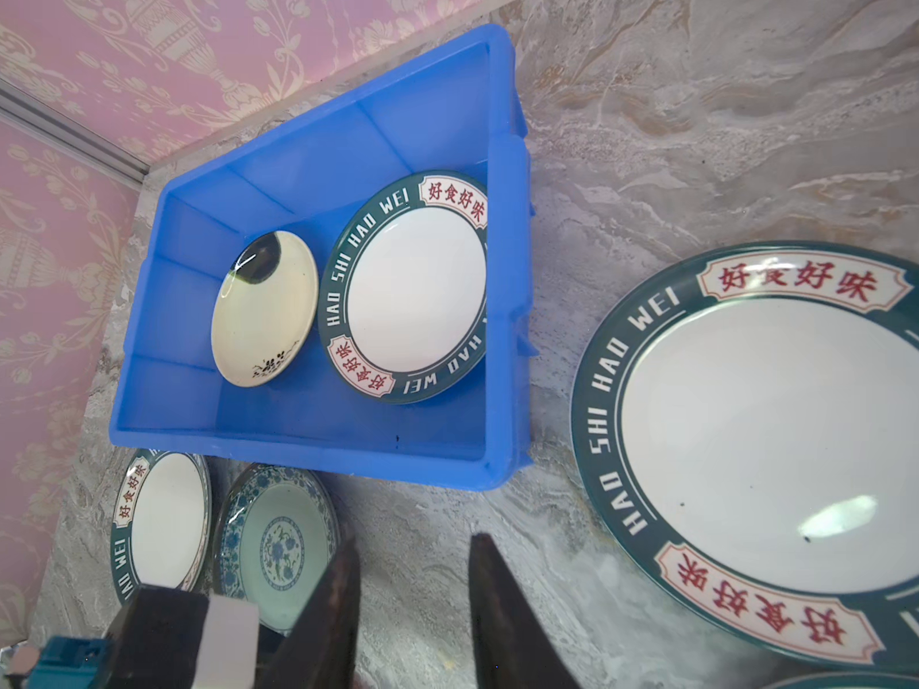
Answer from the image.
To place the lettered plate located at [767, 398] at the cream plate located at [262, 319], the robot would have to move it horizontally to the left in the image.
The lettered plate located at [767, 398] lies, in relation to the teal patterned plate located at [277, 539], on the right side of it in the image.
the depth move for the lettered plate located at [767, 398] to reach the cream plate located at [262, 319], relative to the camera, is farther
